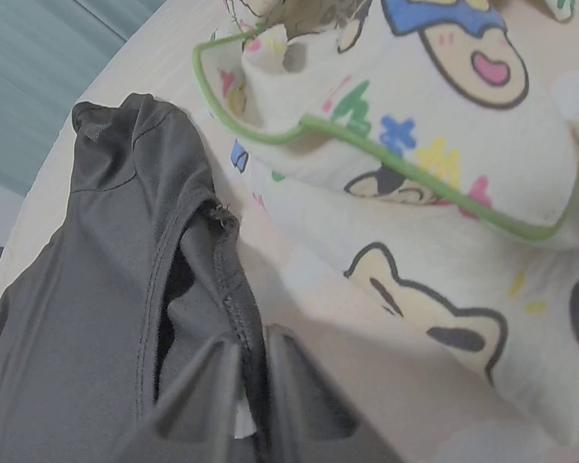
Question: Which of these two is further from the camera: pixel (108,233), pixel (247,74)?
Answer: Pixel (108,233) lies farther out.

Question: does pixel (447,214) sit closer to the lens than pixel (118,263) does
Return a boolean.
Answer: true

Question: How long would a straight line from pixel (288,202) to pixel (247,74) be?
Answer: Around 4.5 cm.

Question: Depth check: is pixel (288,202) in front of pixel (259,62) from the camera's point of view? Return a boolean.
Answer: false

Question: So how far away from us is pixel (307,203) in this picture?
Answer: It's roughly 9.4 cm from the lens.

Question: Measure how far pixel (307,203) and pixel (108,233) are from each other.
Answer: Close to 16.2 cm.

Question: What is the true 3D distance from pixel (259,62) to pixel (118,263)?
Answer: They're about 15.2 cm apart.

